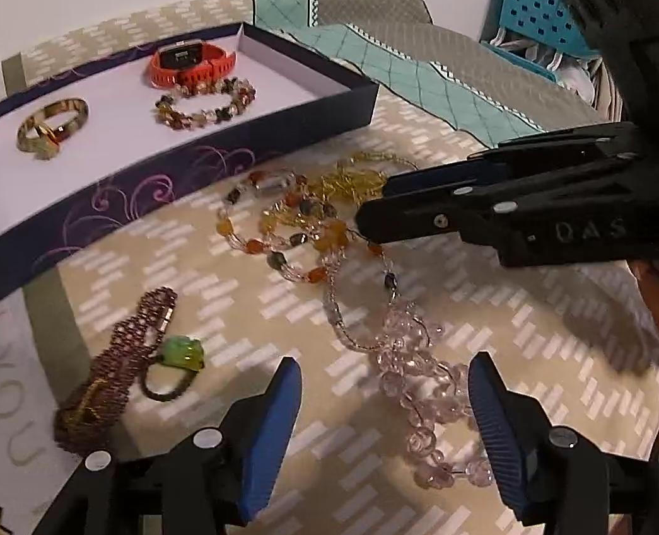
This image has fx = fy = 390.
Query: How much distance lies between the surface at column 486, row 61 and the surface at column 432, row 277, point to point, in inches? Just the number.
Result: 14.7
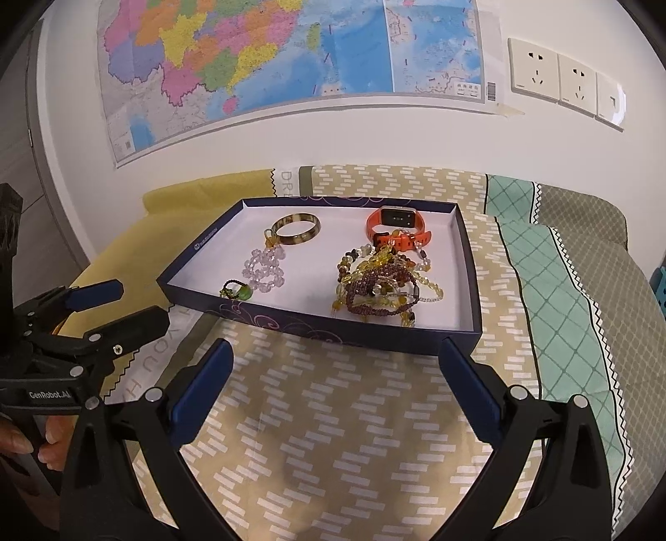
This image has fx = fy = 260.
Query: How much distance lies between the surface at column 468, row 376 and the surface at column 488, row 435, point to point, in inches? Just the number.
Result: 1.0
